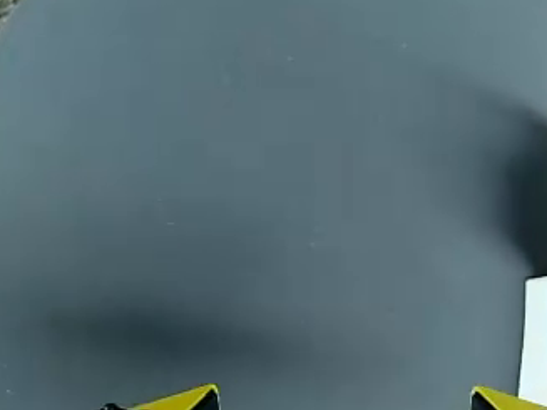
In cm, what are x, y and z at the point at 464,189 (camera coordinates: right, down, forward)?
(14.0, -1.5, 23.7)

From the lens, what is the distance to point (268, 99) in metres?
0.239

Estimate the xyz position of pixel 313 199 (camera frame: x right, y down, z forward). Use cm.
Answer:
(2.5, -0.3, 22.4)

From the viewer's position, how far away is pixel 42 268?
199 mm

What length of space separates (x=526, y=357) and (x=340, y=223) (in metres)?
0.184

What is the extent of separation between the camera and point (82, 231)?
207 millimetres

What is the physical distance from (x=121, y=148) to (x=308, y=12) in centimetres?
17.7

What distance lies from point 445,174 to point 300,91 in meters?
0.122

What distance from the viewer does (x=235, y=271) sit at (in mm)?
209

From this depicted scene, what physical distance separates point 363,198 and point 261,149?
0.074m

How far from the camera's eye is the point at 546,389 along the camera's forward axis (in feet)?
0.570

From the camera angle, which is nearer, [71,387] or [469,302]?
[71,387]

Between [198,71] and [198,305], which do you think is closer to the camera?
[198,305]

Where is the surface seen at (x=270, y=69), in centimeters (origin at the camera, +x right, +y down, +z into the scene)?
(-0.6, -9.9, 24.5)

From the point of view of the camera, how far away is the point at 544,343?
19.0 centimetres

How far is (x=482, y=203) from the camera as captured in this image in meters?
0.236

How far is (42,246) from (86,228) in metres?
0.037

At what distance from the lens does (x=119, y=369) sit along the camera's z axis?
0.619 ft

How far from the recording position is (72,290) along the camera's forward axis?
0.649ft

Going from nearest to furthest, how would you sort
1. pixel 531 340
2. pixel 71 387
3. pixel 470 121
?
pixel 71 387 → pixel 531 340 → pixel 470 121

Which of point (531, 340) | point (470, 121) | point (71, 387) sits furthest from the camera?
point (470, 121)

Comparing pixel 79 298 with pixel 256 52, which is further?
pixel 256 52

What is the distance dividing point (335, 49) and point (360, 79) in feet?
0.108
